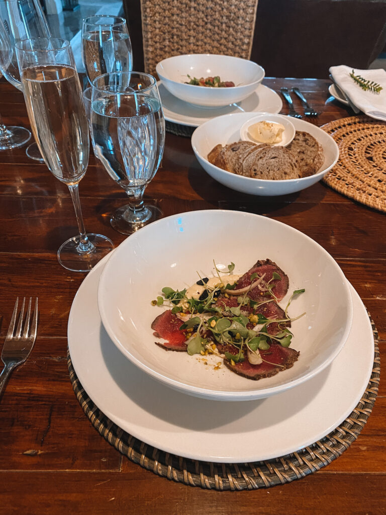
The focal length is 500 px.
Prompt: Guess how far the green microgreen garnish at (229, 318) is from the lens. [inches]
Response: 18.6

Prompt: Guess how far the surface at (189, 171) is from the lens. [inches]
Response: 29.9

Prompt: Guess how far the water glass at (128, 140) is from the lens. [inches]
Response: 22.6

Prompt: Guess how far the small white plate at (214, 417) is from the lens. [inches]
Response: 16.5

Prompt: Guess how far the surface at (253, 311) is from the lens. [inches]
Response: 19.5

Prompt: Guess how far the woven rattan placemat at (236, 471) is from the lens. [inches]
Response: 15.8

